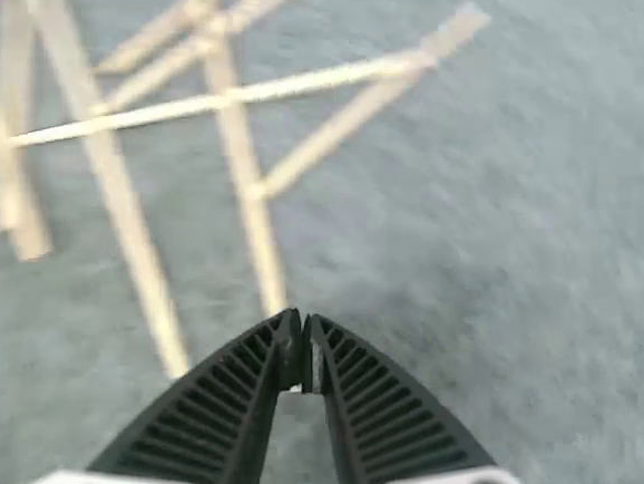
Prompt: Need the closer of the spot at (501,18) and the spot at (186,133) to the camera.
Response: It's the spot at (186,133).

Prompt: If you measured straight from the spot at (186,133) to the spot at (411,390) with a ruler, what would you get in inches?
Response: That's roughly 6.3in.

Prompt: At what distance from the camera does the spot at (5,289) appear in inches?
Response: Depth: 7.1in.

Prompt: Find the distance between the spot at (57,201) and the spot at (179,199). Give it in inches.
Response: That's roughly 1.7in.

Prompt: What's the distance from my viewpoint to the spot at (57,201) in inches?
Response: I'd estimate 7.7in.

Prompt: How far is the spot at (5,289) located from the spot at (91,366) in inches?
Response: Just about 1.6in.

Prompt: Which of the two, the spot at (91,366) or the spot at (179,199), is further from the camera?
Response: I think the spot at (179,199).

